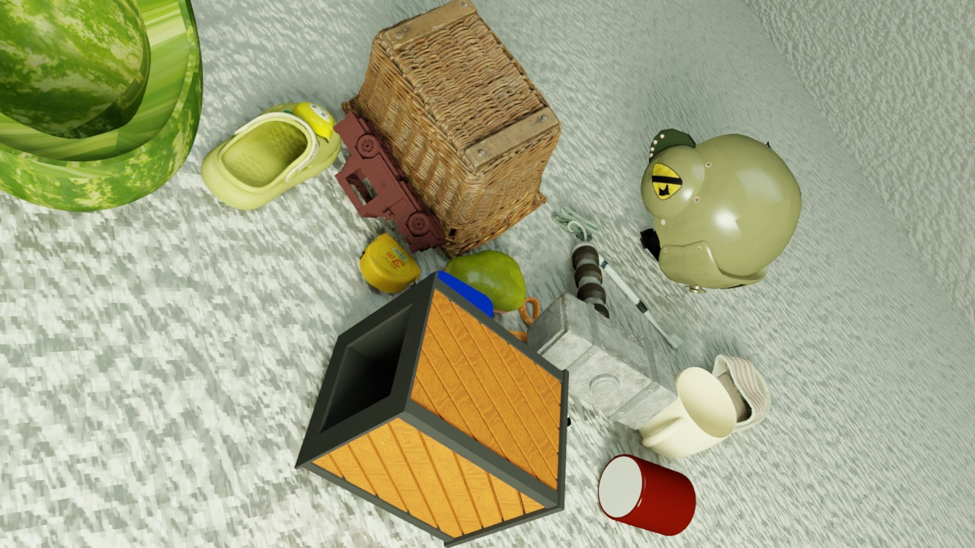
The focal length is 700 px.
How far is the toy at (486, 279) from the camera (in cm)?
83.9
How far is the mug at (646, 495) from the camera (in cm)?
80.2
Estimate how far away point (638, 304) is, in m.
1.052
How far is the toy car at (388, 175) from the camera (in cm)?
77.9
